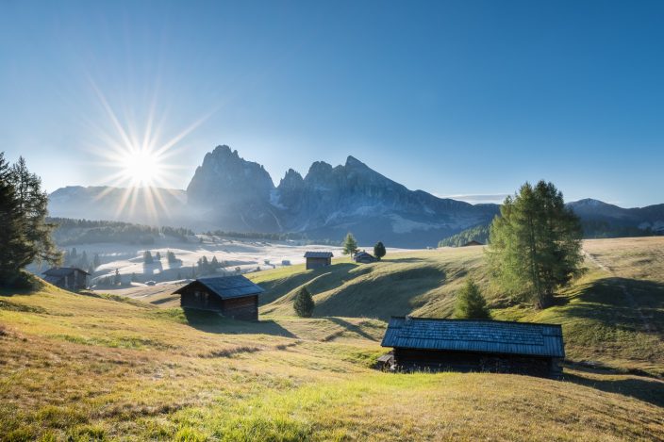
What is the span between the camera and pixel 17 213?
45.0 m

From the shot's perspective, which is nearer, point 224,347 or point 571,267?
point 224,347

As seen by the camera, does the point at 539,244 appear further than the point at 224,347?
Yes

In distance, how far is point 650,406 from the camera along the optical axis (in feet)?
65.4

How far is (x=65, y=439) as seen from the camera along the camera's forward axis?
26.5 feet

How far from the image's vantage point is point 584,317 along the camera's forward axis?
39383 millimetres

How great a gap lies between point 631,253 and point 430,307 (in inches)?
1349

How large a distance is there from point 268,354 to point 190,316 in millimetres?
25744

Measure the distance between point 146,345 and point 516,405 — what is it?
20.9 meters

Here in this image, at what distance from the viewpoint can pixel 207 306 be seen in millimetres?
52217

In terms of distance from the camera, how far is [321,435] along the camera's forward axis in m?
9.80

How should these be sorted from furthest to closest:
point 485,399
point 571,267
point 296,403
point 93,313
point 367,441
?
point 571,267
point 93,313
point 485,399
point 296,403
point 367,441

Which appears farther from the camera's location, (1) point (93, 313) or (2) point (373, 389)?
(1) point (93, 313)

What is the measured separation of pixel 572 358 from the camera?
34.0 m

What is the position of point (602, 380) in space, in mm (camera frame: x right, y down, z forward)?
(19639, 11600, 26814)

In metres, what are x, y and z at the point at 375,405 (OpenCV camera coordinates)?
(1.59, 6.73, 13.43)

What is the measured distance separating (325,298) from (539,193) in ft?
148

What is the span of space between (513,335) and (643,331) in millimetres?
16747

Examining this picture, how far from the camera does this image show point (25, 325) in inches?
855

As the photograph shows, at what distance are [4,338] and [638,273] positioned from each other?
63878 mm

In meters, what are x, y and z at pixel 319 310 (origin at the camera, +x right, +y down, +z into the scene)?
(-2.49, 17.52, 72.02)

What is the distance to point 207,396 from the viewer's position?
12619 millimetres

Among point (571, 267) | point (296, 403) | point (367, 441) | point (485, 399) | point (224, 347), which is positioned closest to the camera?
point (367, 441)
